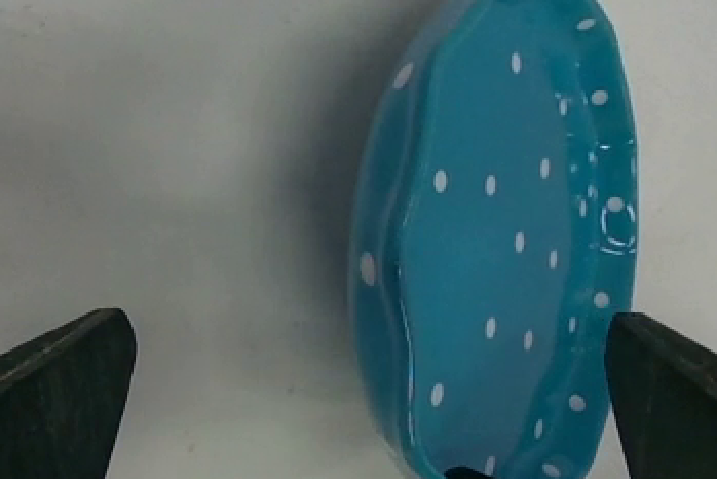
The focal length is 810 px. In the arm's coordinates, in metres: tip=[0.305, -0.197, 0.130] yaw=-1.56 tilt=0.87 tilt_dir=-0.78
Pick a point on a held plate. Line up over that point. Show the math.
Held plate: at (500, 231)
Spot straight below the gripper: (133, 204)
Gap right in the image ≈ 0.119 m
Gap up in the image ≈ -0.024 m
Image right, in the arm's axes = (cos(yaw), sin(yaw)) = (cos(-1.56), sin(-1.56)) = (0.011, -1.000)
Image up, in the arm's axes = (-sin(yaw), cos(yaw)) = (1.000, 0.011)
Move = gap right × image right + gap up × image up = 0.119 × (0.011, -1.000) + (-0.024) × (1.000, 0.011) = (-0.023, -0.119) m
New position = tip + move = (0.305, -0.197) + (-0.023, -0.119) = (0.282, -0.316) m
Length of the move = √((-0.023)² + (-0.119)²) = 0.121 m
Lined up before the move (within 0.02 m)? 0.121 ≥ 0.02, so no
